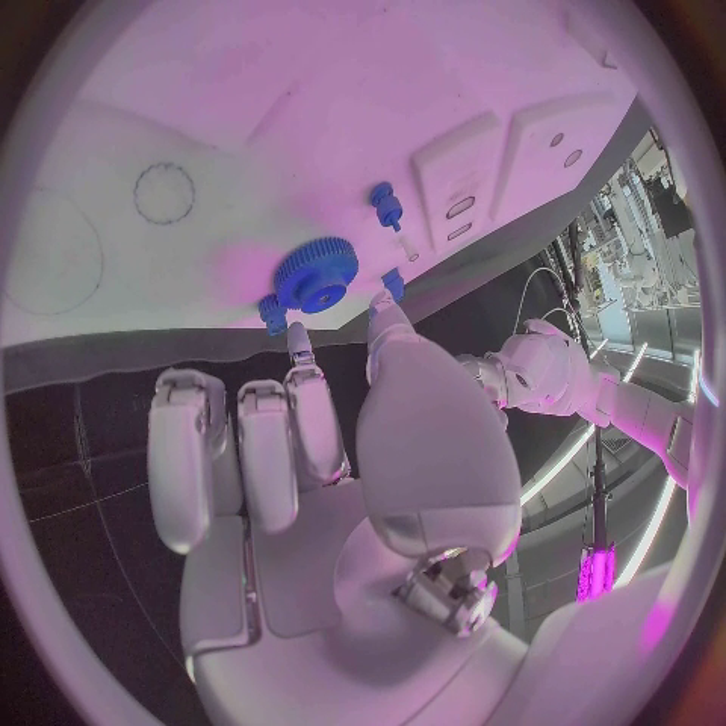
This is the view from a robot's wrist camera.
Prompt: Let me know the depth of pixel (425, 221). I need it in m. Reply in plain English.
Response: Maybe 0.138 m.

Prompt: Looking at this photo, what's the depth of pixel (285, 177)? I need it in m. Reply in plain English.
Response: Roughly 0.068 m.

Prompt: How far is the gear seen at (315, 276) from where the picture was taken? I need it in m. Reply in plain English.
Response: Maybe 0.123 m.

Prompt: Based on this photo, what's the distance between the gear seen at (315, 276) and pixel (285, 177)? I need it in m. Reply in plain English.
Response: Best guess: 0.058 m.

